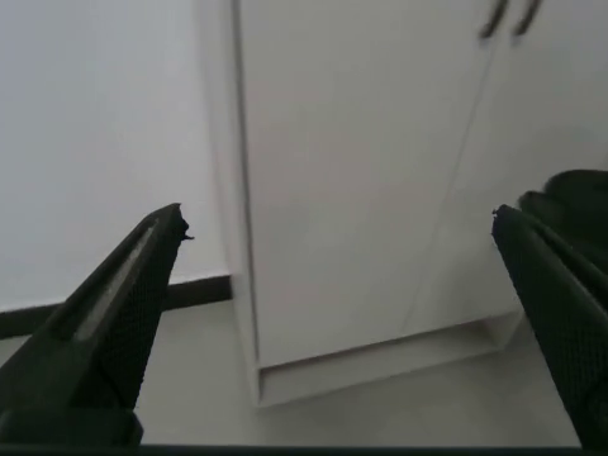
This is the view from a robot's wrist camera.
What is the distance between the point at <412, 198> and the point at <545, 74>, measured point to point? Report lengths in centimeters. Approximately 19.9 centimeters
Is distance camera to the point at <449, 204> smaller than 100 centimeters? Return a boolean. True
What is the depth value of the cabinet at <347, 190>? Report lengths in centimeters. Approximately 47.1 centimeters
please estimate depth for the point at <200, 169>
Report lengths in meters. Approximately 0.718 meters
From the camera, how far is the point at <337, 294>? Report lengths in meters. Approximately 0.586 meters
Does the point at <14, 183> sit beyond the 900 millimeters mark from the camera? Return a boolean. False
